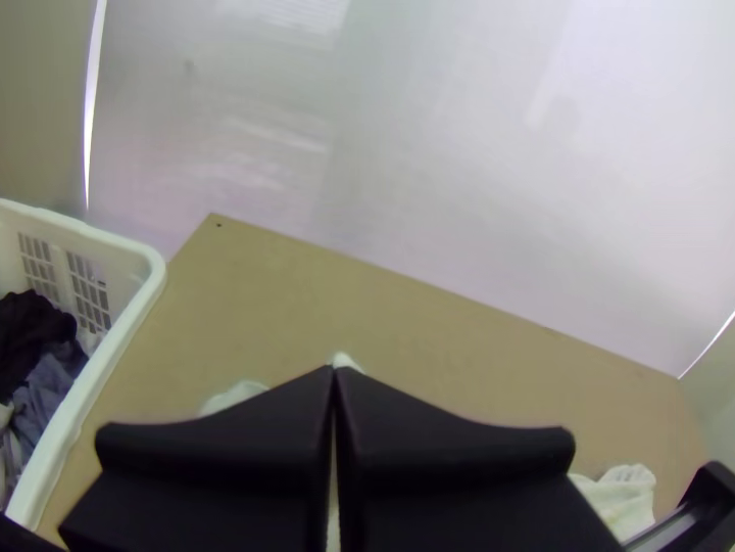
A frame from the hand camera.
Which has the larger distance to the camera, the surface at <285, 27> or the surface at <611, 262>? Format: JSON
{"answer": "surface at <611, 262>"}
depth from camera for the surface at <412, 379>
(Unit: inches) Format: JSON
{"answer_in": 14.8}
Distance from camera: which is greater, the surface at <320, 47> or the surface at <202, 404>? Format: JSON
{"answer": "surface at <320, 47>"}
